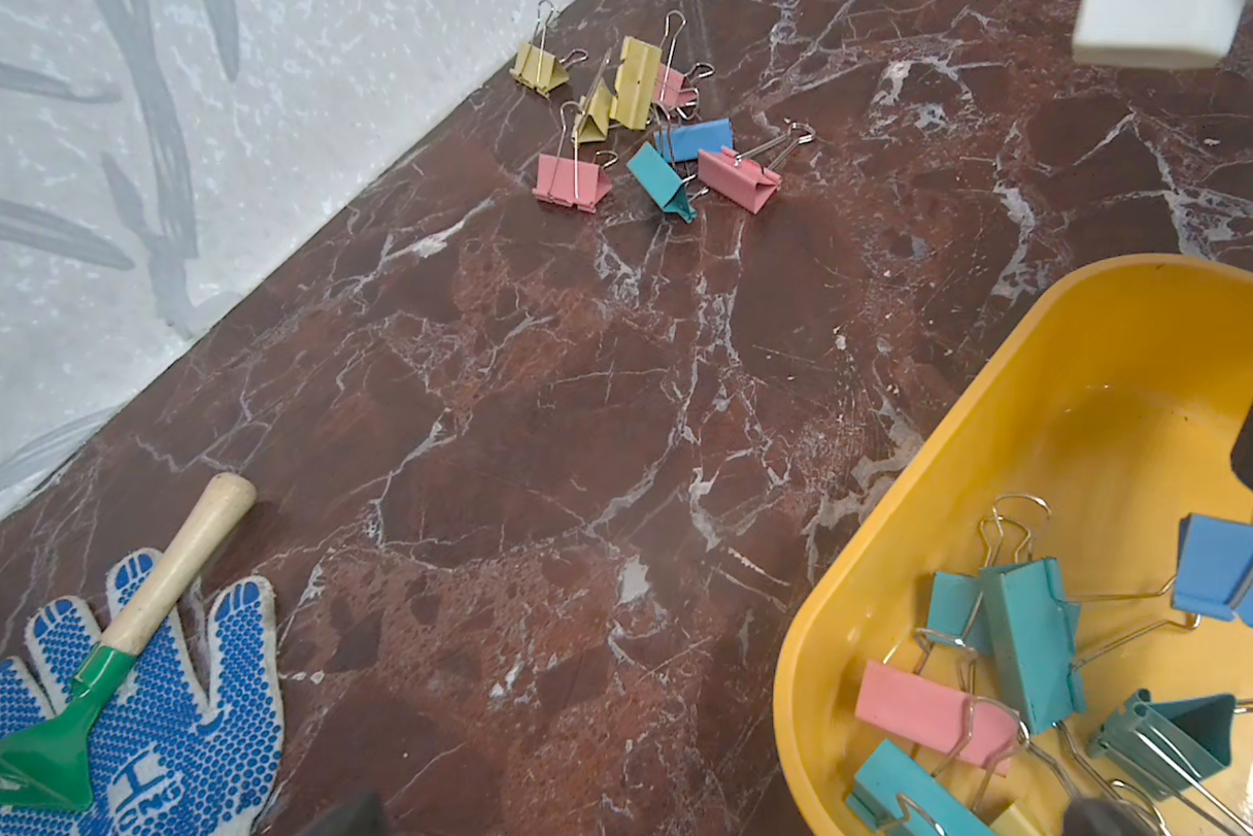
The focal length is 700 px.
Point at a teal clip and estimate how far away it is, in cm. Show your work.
Pixel: (653, 171)
Edges: (632, 156), (696, 213)
Span in the image = √((696 − 632)² + (213 − 156)²) = 86 px
Physical span ≈ 5.4 cm
Distance from the camera = focal length × physical span / span in the image = 700 × 5.4 / 86 = 44.0 cm
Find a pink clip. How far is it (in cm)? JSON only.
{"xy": [908, 703], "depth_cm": 23.5}
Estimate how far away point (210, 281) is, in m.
0.50
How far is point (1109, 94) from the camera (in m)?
0.43
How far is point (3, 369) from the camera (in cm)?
41.9
